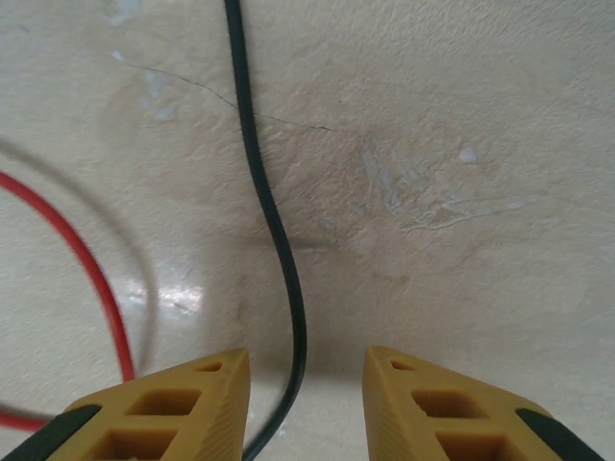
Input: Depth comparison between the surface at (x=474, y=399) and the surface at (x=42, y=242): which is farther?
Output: The surface at (x=42, y=242) sits farther back.
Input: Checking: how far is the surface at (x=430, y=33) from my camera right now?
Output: 7.8 centimetres or so.
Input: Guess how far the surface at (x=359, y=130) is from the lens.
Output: 8.3 centimetres from the camera.
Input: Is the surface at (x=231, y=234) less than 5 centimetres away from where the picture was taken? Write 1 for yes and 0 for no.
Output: 0
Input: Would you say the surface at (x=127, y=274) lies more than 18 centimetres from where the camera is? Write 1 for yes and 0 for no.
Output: 0
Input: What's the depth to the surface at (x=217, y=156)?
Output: Roughly 8.7 centimetres from the viewpoint.
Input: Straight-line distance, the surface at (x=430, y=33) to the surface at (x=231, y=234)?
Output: It comes to 6.2 centimetres.
